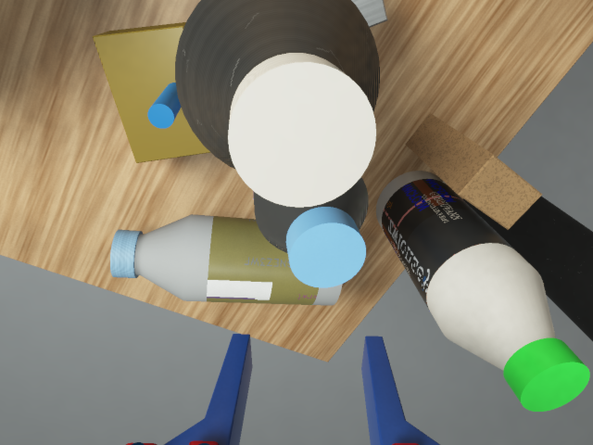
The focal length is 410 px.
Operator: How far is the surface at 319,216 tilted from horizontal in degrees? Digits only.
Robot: 90
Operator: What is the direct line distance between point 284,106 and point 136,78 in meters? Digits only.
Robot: 0.16
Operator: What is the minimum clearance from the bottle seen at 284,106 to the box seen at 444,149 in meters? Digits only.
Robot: 0.08
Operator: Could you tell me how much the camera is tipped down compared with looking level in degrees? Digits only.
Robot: 60
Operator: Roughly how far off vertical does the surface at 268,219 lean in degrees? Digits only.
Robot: 28
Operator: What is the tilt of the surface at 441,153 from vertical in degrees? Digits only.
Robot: 0
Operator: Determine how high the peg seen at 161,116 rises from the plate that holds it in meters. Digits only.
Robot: 0.05
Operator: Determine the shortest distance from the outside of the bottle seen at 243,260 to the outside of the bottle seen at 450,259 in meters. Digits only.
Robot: 0.03
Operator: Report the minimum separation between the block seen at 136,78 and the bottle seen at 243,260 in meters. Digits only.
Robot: 0.04
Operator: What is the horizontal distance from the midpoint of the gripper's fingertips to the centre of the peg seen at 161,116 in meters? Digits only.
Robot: 0.07
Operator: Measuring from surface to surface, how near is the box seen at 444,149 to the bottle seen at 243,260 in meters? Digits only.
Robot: 0.07
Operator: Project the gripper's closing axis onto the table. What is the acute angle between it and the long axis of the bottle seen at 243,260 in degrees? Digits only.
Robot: 9
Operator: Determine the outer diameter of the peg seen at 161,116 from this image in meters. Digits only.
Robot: 0.01
